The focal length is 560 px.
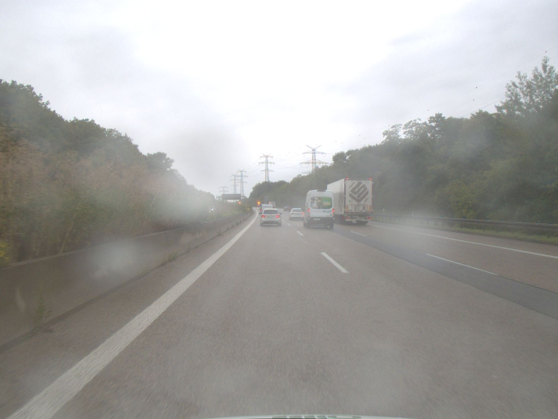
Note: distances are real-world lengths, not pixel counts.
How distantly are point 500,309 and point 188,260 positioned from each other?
9.72 meters

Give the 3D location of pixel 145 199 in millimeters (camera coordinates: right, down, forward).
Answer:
(-3634, -256, 15399)

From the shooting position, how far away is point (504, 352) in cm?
615

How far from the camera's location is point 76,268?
877 cm

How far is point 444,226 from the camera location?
41.4 metres

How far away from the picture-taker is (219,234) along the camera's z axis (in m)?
30.4

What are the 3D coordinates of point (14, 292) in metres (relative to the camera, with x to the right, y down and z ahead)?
(-3.08, 0.92, 6.60)

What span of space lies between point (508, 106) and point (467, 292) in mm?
28566

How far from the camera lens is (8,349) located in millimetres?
5950

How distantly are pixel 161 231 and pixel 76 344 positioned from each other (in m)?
10.2

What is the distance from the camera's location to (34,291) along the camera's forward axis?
7045 millimetres

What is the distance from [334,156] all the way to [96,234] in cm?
4028

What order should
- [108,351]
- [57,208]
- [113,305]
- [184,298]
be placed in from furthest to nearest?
[184,298] → [113,305] → [57,208] → [108,351]

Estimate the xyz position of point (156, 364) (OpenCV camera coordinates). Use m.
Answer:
(-1.20, 1.44, 5.53)

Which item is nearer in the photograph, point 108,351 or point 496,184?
point 108,351

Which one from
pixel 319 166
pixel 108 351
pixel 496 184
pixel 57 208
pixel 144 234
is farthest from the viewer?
pixel 319 166

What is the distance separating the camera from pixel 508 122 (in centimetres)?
3509

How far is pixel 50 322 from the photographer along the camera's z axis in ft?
23.1

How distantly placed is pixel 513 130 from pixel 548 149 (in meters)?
2.41

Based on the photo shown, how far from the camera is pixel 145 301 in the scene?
929 cm

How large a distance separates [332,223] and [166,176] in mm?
19253

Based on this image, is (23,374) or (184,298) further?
(184,298)

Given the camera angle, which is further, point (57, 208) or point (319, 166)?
point (319, 166)
